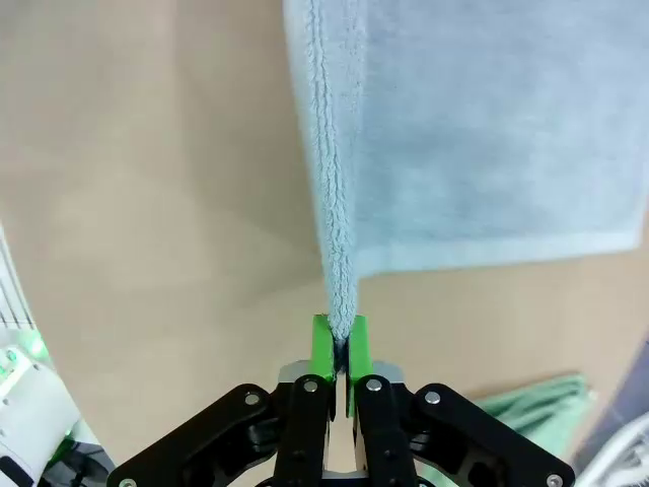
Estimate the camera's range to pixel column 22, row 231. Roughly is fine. 19 cm.
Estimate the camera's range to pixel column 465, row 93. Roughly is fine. 18 cm.
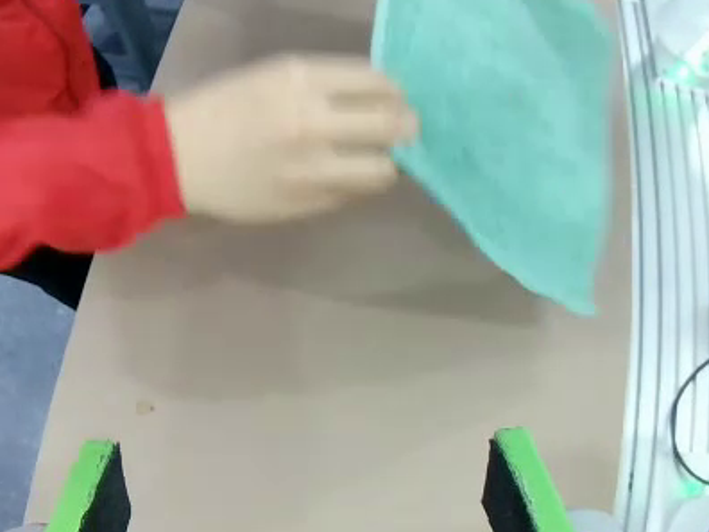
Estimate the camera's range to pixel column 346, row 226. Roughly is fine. 70 cm.
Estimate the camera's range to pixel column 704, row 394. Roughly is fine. 79 cm.
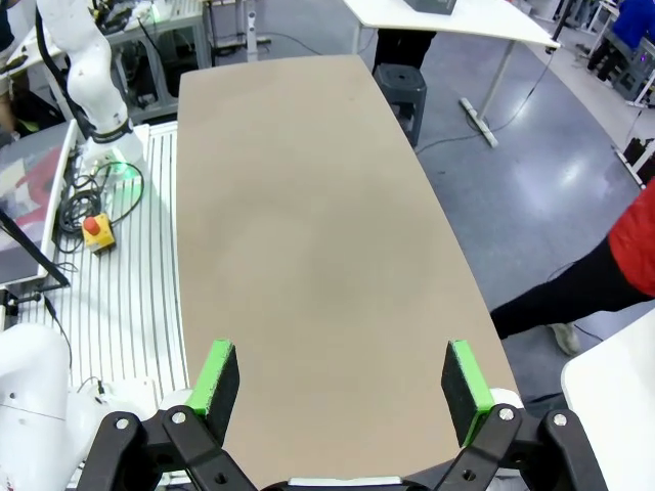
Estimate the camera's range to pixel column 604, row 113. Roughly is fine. 282 cm.
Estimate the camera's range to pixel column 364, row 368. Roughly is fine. 64 cm.
